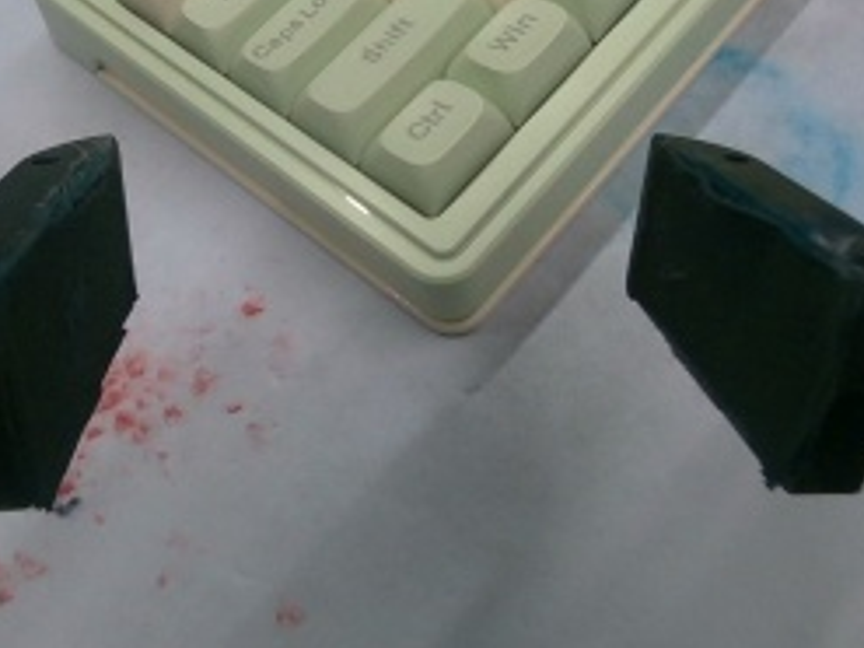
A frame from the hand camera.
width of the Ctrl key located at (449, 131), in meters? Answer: 0.022 meters or so.
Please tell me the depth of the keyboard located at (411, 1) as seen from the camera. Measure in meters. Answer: The camera is 0.146 meters from the keyboard located at (411, 1).
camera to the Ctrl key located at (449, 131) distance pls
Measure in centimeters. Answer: Somewhere near 13.1 centimeters.
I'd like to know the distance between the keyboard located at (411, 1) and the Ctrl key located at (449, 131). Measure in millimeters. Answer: Roughly 32 millimeters.
